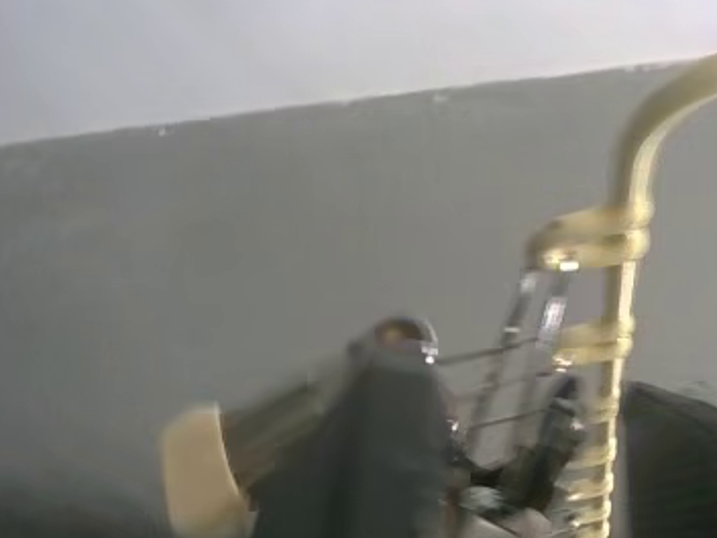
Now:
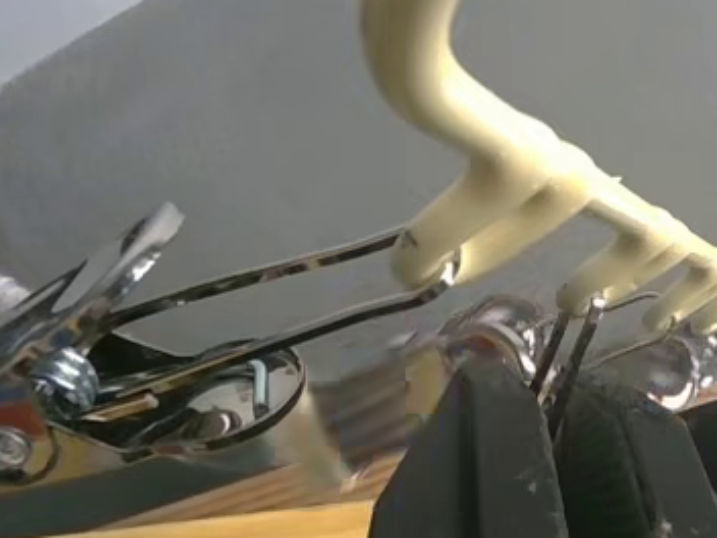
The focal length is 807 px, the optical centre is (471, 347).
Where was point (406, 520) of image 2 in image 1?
on the gripper
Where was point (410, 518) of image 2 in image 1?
on the gripper
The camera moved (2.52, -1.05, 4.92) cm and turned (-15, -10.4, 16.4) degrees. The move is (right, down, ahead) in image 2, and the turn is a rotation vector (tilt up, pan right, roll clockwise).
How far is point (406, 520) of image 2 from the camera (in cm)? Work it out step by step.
Same point in image 1: it moves with the camera, so can't triangulate
Estimated depth ~ 6.9 cm
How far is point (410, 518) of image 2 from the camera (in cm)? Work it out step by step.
Same point in image 1: it moves with the camera, so can't triangulate
Estimated depth ~ 6.9 cm
